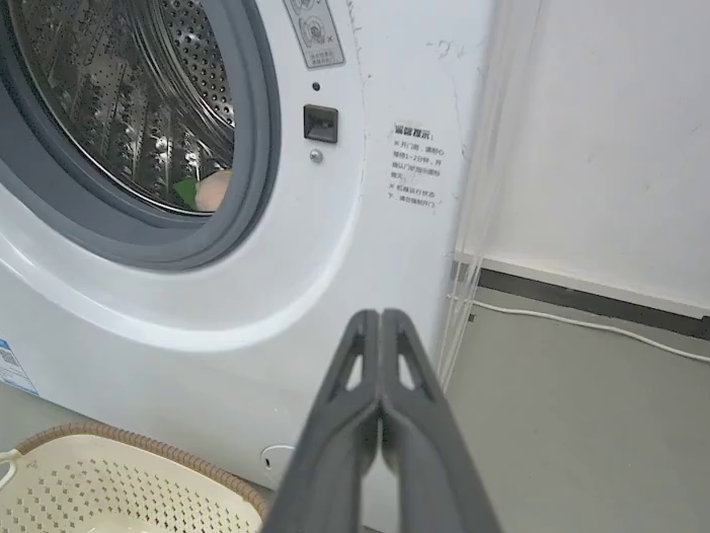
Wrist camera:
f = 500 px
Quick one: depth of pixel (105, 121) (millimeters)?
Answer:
587 mm
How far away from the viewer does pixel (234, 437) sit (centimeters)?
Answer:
54.4 cm
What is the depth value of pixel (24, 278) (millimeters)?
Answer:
529 mm
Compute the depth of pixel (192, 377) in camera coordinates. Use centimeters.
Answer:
50.4 cm
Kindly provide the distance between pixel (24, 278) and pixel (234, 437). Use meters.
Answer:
0.280 m
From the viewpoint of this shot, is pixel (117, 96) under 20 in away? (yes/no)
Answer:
No
